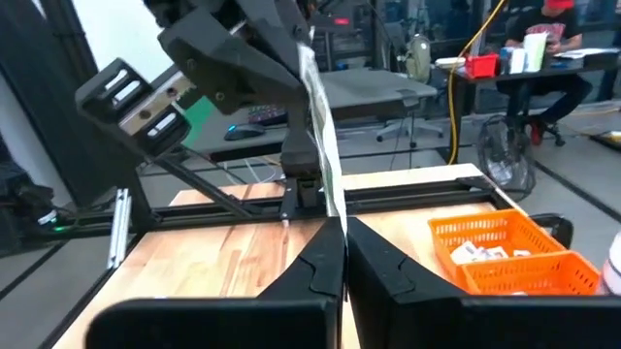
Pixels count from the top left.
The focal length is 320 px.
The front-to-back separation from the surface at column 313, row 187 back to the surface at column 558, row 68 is 133.4 cm.
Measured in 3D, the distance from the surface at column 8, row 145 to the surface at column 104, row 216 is 234.3 cm.
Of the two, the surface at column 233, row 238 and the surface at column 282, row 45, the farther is the surface at column 233, row 238.
